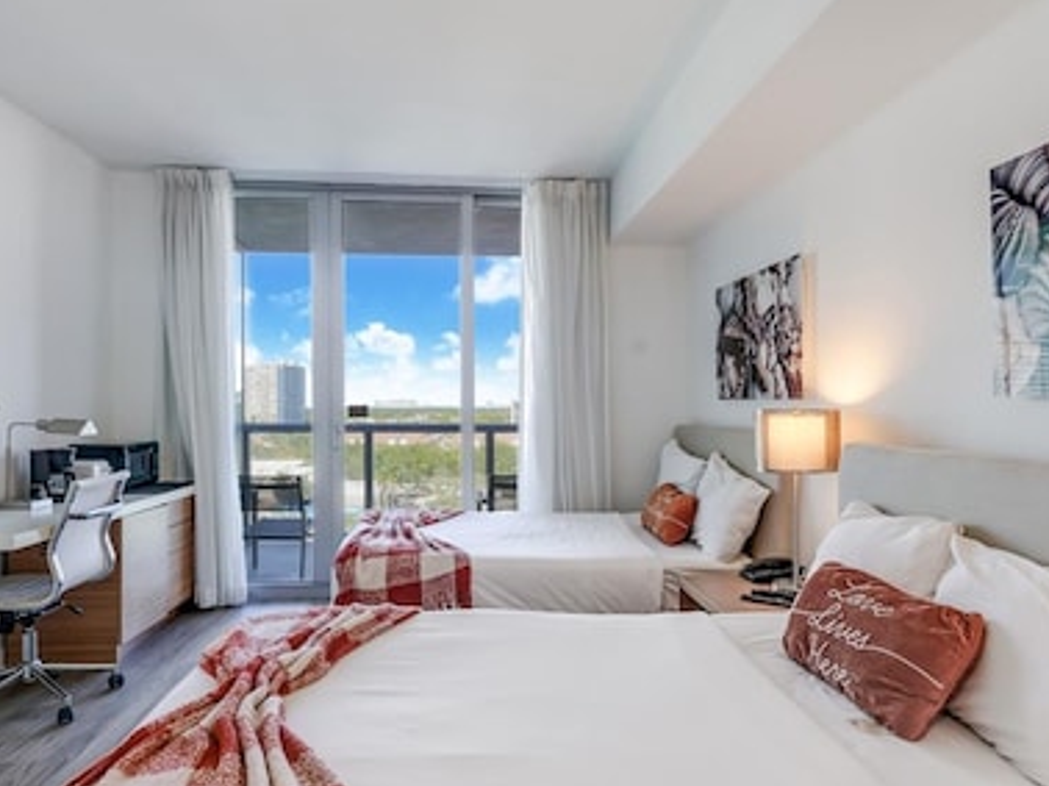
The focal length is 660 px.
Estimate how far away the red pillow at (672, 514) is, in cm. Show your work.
Edges: (681, 487), (658, 542)
Actual span ≈ 30.4 cm
Span in the image = sqrt((681 - 658)^2 + (542 - 487)^2) = 60 px
Distance from the camera = focal length * actual span / span in the image = 660 * 30.4 / 60 = 334.4 cm
